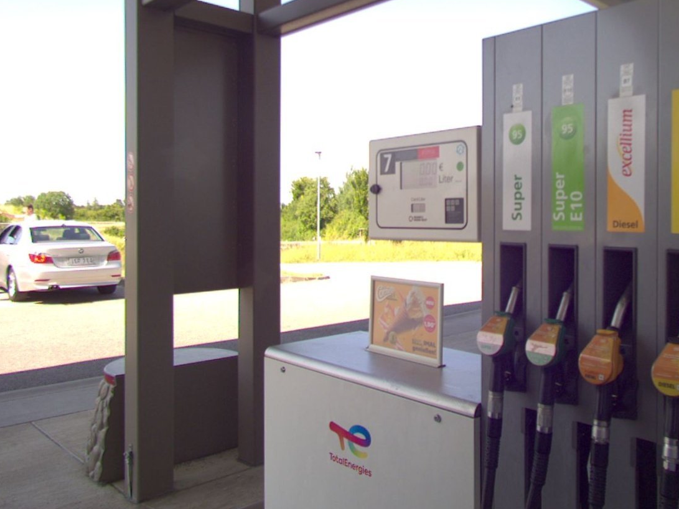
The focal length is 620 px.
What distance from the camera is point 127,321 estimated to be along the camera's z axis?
10.1 m

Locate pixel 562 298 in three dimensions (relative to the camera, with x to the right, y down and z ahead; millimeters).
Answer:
(4246, 827, 11505)

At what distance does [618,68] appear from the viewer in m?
1.48

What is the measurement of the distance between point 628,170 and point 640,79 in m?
0.23

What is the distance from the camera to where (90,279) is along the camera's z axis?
12.2 m

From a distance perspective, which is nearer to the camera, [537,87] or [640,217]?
[640,217]

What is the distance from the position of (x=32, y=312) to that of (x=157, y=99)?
9097 mm

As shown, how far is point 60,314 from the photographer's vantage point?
35.8 ft

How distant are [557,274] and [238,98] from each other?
15.1 meters

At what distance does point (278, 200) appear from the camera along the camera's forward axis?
3.88 meters

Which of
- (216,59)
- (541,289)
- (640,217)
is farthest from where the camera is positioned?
(541,289)

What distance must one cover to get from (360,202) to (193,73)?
81.0 inches

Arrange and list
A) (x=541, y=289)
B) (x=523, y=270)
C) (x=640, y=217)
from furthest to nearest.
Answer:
1. (x=523, y=270)
2. (x=541, y=289)
3. (x=640, y=217)

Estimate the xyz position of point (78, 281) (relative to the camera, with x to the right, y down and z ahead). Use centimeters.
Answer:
(-475, 45, 1207)

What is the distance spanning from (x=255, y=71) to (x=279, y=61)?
212 millimetres

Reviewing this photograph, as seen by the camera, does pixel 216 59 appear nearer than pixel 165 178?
No

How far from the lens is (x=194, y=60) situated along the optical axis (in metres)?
3.76

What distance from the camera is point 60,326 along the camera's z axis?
9.57 metres

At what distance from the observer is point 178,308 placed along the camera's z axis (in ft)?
37.6

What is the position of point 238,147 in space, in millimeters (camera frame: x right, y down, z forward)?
(-619, -651, 3903)

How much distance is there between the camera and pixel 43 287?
1176cm

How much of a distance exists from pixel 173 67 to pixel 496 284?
1225cm
